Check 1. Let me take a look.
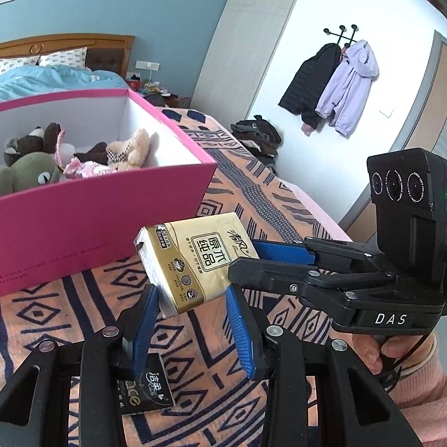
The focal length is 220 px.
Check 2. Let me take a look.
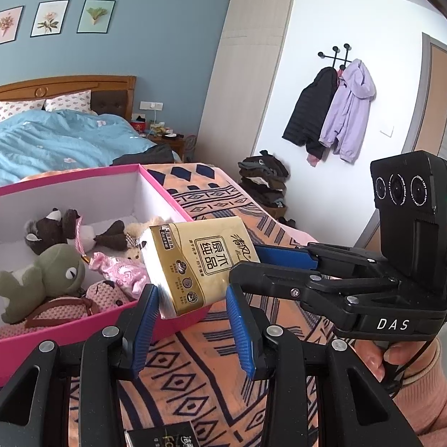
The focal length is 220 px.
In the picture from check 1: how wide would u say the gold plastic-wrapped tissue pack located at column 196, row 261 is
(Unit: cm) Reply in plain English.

To grasp the gold plastic-wrapped tissue pack located at column 196, row 261, the gripper must open about 5 cm.

